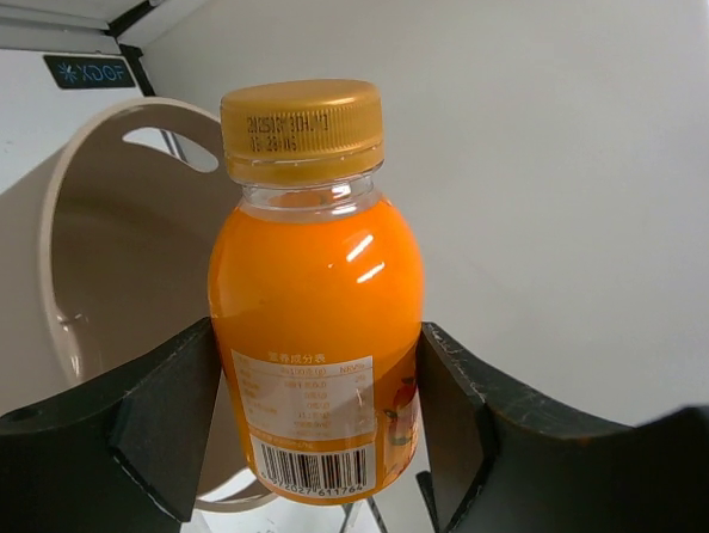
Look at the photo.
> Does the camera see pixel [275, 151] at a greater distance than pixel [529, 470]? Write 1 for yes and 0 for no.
1
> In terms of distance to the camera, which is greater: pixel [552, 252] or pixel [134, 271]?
pixel [552, 252]
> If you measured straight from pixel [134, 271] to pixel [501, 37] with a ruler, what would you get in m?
0.426
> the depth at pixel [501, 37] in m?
0.494
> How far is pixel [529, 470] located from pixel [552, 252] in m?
0.531
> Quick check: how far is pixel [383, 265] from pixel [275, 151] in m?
0.036
